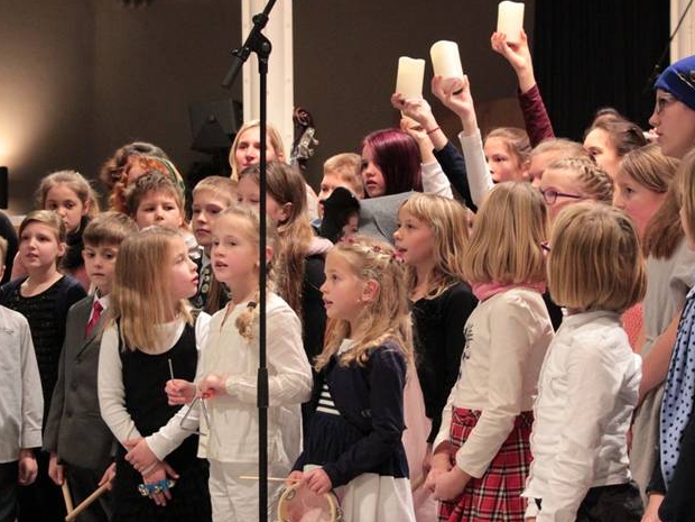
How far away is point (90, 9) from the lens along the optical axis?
63.7 feet

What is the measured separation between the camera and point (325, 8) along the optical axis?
59.6 feet

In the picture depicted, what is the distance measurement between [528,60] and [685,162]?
2798 mm

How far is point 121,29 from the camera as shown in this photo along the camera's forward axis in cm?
1951

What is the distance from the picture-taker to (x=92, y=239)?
7.57 metres

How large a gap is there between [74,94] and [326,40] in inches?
95.6

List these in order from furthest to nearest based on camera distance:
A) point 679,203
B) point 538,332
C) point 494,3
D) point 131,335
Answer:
point 494,3, point 131,335, point 538,332, point 679,203

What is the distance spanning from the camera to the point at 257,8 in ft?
31.3

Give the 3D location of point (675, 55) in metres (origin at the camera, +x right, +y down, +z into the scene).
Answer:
(1.59, -1.00, 11.66)

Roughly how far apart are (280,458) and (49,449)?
1206mm

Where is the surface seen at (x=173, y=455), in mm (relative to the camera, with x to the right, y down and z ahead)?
(-500, 556, 6893)

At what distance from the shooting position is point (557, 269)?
491cm

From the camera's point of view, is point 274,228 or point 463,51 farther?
point 463,51

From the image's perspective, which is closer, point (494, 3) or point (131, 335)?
point (131, 335)

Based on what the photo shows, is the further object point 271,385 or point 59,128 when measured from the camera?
point 59,128

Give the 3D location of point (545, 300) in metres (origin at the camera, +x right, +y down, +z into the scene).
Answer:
(0.54, 0.11, 6.52)

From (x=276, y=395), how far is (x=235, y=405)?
7.9 inches

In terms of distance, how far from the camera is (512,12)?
281 inches

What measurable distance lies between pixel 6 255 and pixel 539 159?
8.73 feet

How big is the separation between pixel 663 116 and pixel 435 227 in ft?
3.88

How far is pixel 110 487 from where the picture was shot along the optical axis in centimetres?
703

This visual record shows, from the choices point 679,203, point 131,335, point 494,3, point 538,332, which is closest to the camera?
point 679,203

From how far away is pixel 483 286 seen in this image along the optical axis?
5760 mm
